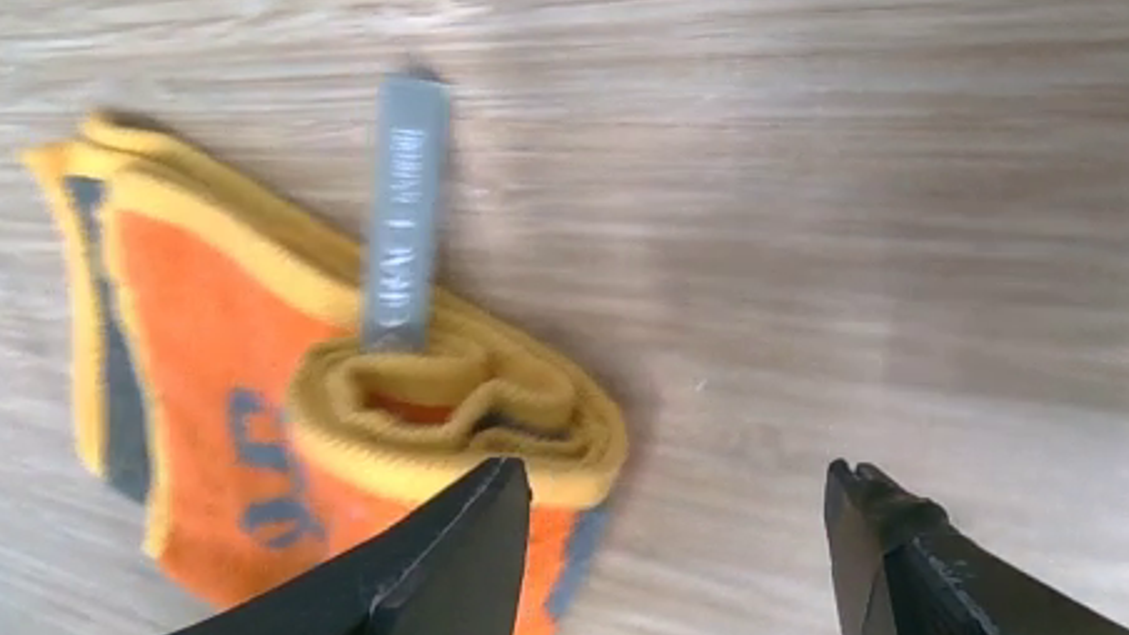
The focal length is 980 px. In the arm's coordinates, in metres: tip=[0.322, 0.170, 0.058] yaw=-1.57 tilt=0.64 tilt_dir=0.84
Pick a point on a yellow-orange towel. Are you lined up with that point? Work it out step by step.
Yellow-orange towel: at (271, 443)
Where the gripper would land if lowered vertically: (772, 386)
Error right in the image: about -0.127 m
Error up in the image: about -0.043 m
Image right, in the arm's axes = (cos(yaw), sin(yaw)) = (cos(-1.57), sin(-1.57)) = (0.001, -1.000)
Image up, in the arm's axes = (-sin(yaw), cos(yaw)) = (1.000, 0.001)
Move = error right * image right + error up * image up = -0.127 * (0.001, -1.000) + (-0.043) * (1.000, 0.001) = (-0.043, 0.127) m
Target = tip + move = (0.322, 0.170) + (-0.043, 0.127) = (0.279, 0.297) m
Distance to move = sqrt((-0.043)^2 + 0.127^2) = 0.134 m
Lined up (within 0.02 m)? 0.134 >= 0.02, so no
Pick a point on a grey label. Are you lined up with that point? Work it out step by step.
Grey label: at (415, 106)
Where the gripper would land if lowered vertically: (772, 386)
Error right in the image: about -0.072 m
Error up in the image: about 0.043 m
Image right, in the arm's axes = (cos(yaw), sin(yaw)) = (cos(-1.57), sin(-1.57)) = (0.001, -1.000)
Image up, in the arm's axes = (-sin(yaw), cos(yaw)) = (1.000, 0.001)
Move = error right * image right + error up * image up = -0.072 * (0.001, -1.000) + 0.043 * (1.000, 0.001) = (0.043, 0.072) m
Target = tip + move = (0.322, 0.170) + (0.043, 0.072) = (0.365, 0.242) m
Distance to move = sqrt(0.043^2 + 0.072^2) = 0.084 m
Lined up (within 0.02 m)? 0.084 >= 0.02, so no
